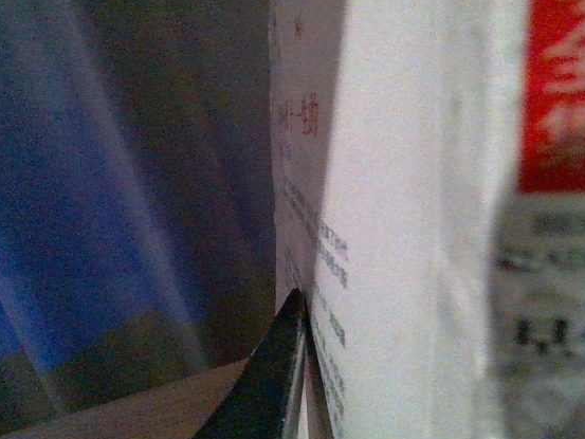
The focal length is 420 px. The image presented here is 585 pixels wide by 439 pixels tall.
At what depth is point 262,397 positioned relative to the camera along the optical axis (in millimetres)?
67

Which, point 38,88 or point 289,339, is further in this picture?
point 38,88

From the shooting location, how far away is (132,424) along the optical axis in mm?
270

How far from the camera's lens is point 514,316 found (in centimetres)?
4.9

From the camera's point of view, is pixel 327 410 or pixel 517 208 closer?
pixel 517 208

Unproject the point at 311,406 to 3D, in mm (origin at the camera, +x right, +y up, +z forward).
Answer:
(4, -41, 93)

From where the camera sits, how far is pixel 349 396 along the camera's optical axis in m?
0.073

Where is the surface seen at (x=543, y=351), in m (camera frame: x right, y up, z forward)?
(0.029, -0.015, 0.049)

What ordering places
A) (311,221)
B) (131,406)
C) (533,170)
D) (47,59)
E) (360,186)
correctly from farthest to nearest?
(47,59), (131,406), (311,221), (360,186), (533,170)

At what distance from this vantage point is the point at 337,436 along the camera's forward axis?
79 millimetres

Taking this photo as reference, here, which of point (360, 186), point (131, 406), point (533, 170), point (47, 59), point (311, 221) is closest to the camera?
point (533, 170)

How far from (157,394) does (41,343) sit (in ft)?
0.642

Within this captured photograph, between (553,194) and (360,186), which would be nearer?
(553,194)

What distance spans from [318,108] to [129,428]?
26.5cm

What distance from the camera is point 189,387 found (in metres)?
0.289

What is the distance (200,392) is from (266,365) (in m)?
0.234

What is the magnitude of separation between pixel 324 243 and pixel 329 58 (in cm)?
3.4

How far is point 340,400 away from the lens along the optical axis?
7.7 centimetres

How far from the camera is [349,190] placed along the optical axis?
70mm

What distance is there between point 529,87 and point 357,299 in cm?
3.9

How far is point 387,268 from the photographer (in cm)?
6.1

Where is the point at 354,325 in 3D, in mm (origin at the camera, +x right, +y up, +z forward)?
(10, -17, 70)

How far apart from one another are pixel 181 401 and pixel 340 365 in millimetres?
237
